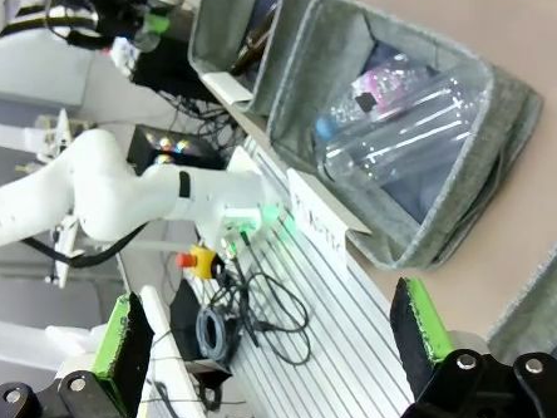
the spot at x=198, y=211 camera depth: 37.3 in
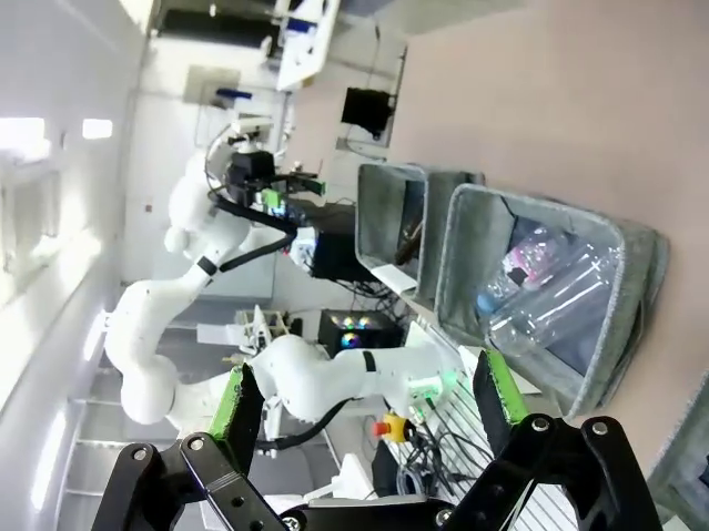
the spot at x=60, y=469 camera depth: 87.9 in
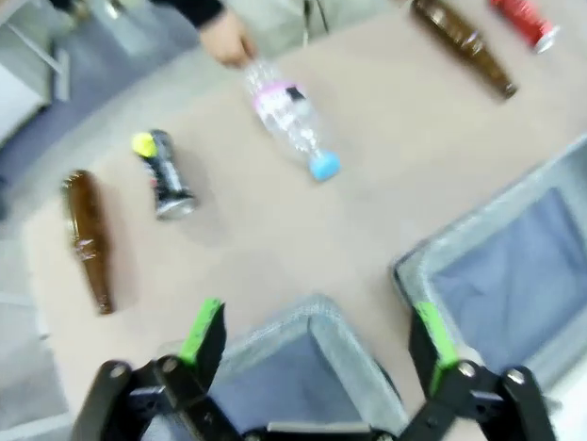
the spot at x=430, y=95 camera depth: 15.6 in
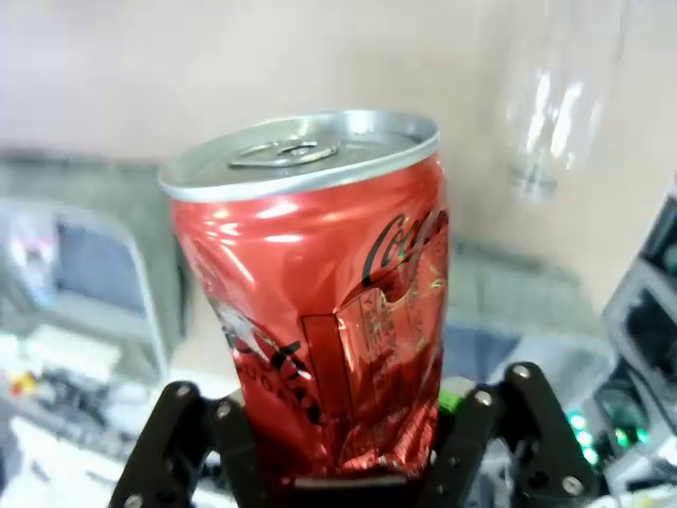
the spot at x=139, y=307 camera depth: 16.2 in
